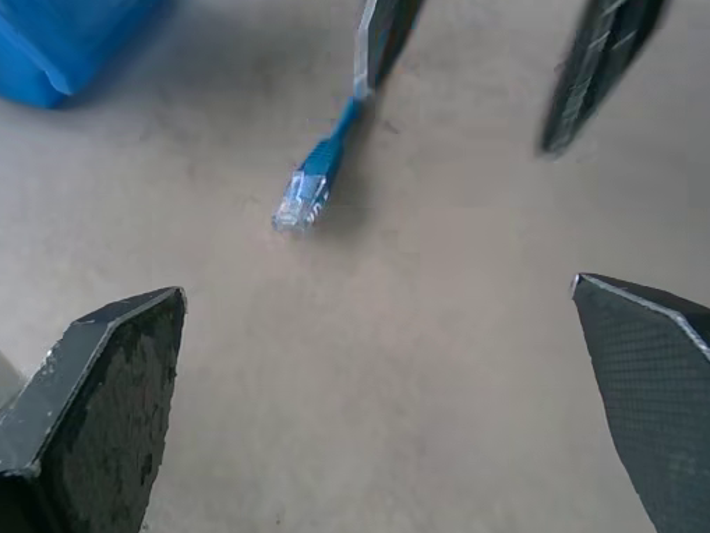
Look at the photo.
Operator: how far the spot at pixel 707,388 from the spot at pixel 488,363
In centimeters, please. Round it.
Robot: It's about 9 centimeters.
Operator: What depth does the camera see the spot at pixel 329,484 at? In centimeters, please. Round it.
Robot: Its depth is about 13 centimeters.
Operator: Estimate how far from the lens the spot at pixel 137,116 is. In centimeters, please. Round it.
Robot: Its depth is about 21 centimeters.
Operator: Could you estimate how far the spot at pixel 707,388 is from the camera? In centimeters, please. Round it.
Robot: The depth is 7 centimeters.
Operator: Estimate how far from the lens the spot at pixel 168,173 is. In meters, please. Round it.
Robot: Depth: 0.19 meters.
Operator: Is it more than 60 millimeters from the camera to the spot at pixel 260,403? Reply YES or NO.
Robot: YES.
